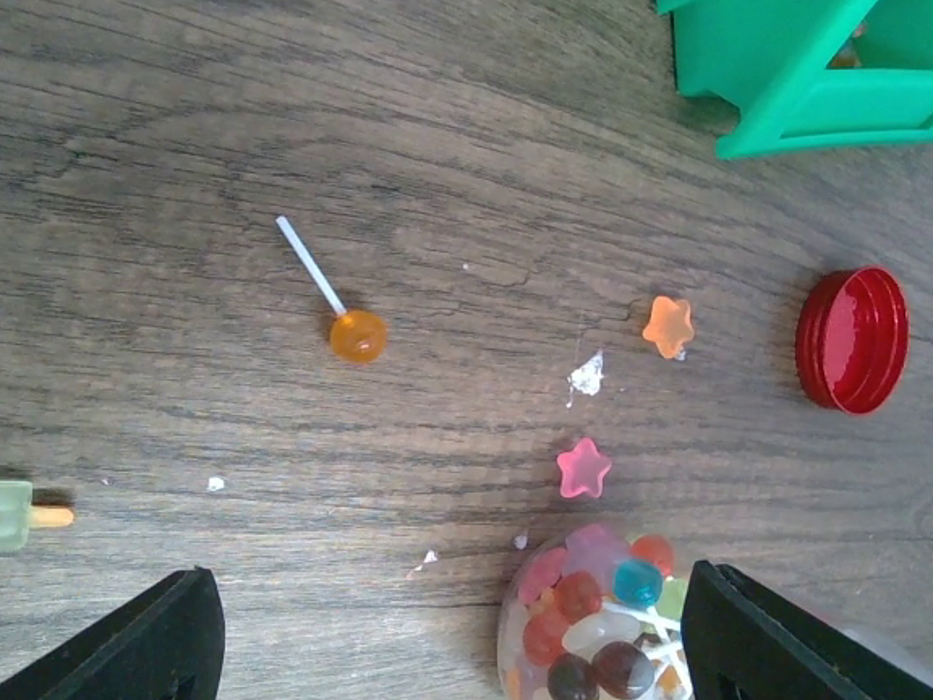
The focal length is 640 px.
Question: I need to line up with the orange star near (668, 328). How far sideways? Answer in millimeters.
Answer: Right 78 millimeters.

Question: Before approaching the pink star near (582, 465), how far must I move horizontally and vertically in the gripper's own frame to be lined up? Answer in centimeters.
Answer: Right 4.4 centimeters and down 4.8 centimeters.

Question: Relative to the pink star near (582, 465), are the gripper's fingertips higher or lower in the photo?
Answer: Lower.

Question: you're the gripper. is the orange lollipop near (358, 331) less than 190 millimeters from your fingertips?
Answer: Yes.

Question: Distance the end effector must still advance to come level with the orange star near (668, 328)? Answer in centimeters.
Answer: 14.3 centimeters.

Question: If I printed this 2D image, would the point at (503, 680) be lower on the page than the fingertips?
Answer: Yes.

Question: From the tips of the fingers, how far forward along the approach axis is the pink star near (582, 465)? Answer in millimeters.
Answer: 111 millimeters.

